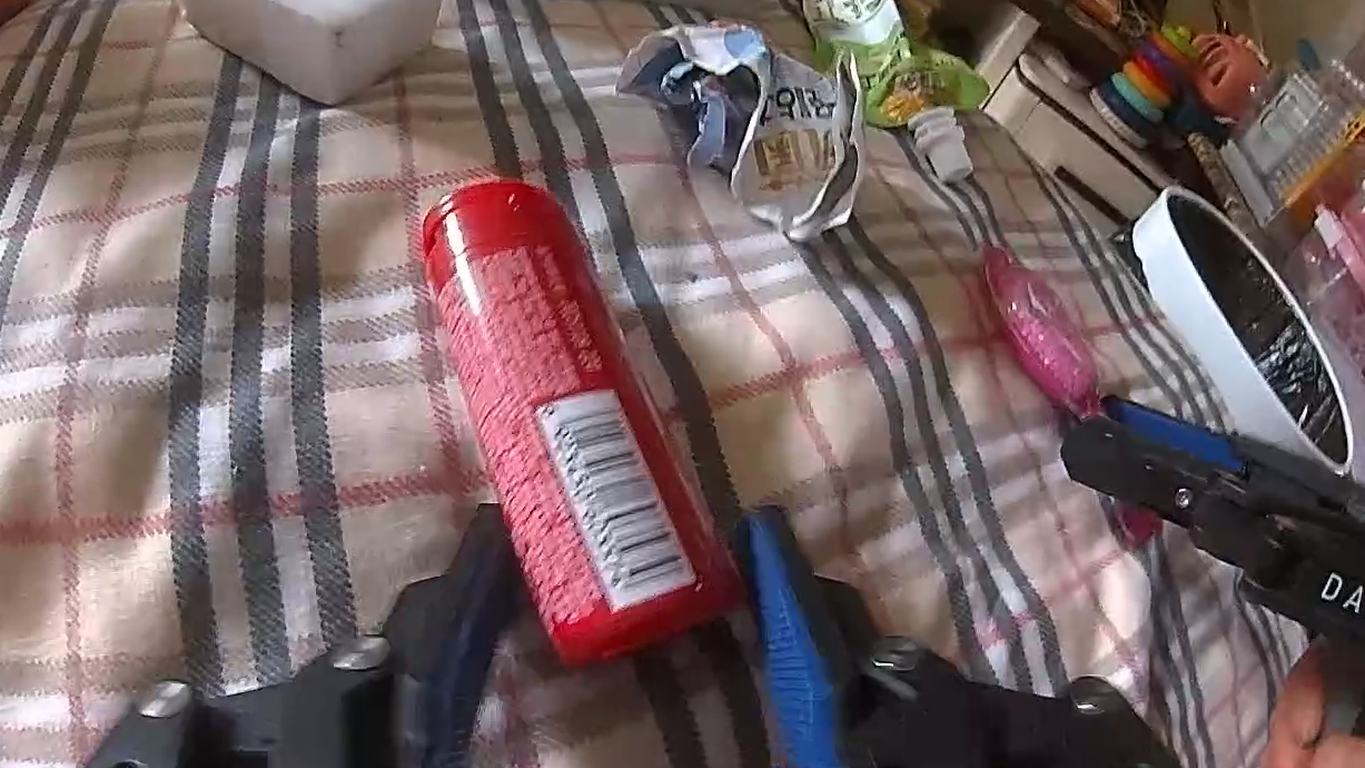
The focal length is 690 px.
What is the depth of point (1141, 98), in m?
0.875
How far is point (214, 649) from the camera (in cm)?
9.2
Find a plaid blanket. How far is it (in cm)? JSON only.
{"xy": [96, 399], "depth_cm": 10.4}
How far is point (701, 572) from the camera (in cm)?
9.9
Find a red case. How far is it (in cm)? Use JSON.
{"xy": [621, 554], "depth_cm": 9.7}
